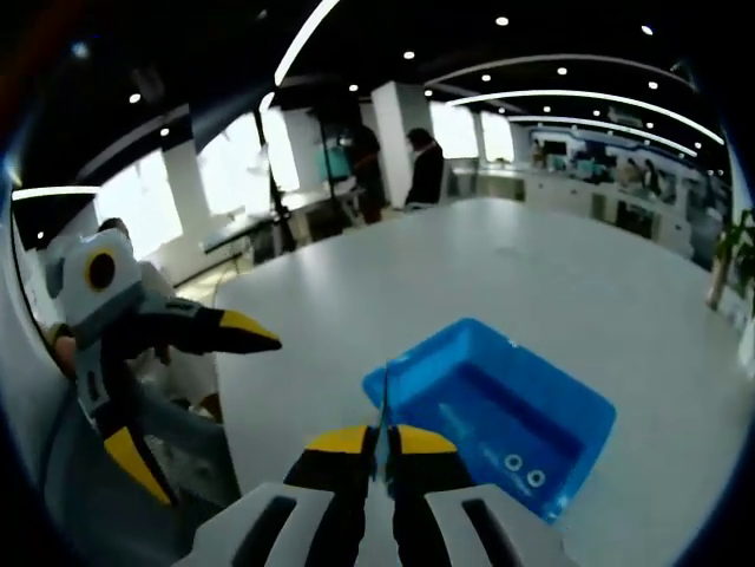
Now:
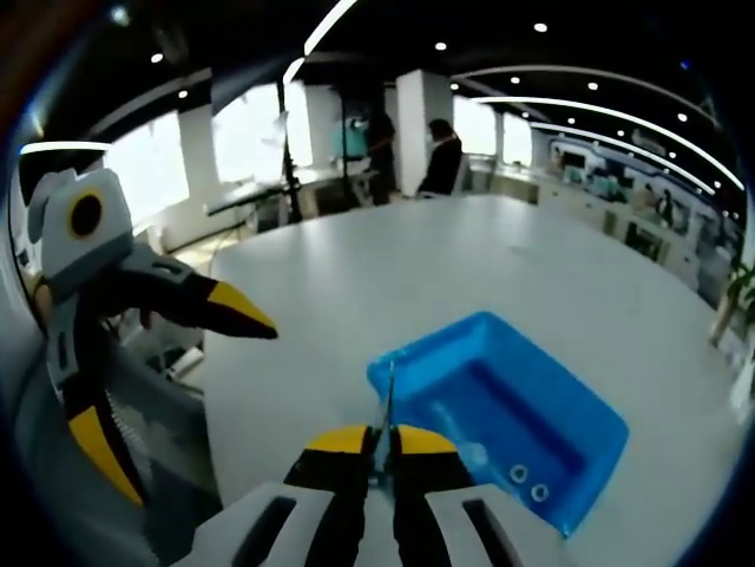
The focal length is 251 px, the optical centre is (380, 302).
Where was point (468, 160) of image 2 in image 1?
[451, 164]
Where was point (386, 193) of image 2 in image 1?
[376, 208]
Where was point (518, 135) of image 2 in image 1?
[497, 131]
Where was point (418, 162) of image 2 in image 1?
[402, 174]
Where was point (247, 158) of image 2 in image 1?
[235, 188]
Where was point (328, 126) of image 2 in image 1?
[310, 150]
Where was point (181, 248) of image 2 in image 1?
[182, 284]
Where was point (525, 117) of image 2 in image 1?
[502, 113]
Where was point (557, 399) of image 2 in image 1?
[544, 389]
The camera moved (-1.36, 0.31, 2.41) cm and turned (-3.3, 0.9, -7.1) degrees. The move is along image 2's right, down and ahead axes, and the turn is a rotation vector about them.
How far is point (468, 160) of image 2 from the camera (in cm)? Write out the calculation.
Same point in image 1: (451, 164)
Lens distortion: too large to triangulate
Depth ≈ 136.4 cm
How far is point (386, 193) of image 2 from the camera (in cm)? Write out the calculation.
Same point in image 1: (376, 208)
Lens distortion: too large to triangulate
Depth ≈ 241.9 cm
